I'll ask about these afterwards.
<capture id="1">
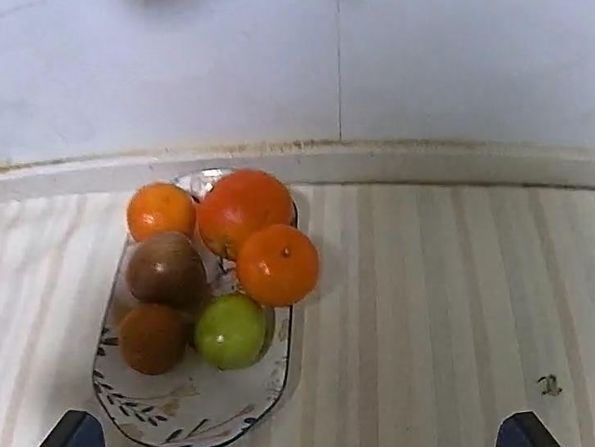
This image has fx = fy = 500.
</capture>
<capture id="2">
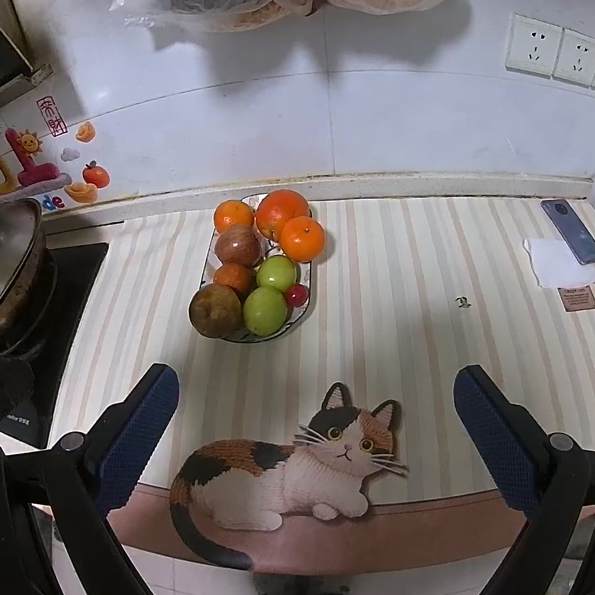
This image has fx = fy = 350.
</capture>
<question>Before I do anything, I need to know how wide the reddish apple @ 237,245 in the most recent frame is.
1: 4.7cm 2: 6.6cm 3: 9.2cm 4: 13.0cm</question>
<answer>2</answer>
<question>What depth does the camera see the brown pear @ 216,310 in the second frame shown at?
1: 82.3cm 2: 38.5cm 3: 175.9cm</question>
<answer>2</answer>
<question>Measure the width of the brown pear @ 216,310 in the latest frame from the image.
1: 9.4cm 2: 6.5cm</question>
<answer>2</answer>
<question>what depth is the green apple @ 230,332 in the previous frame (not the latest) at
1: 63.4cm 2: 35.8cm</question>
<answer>2</answer>
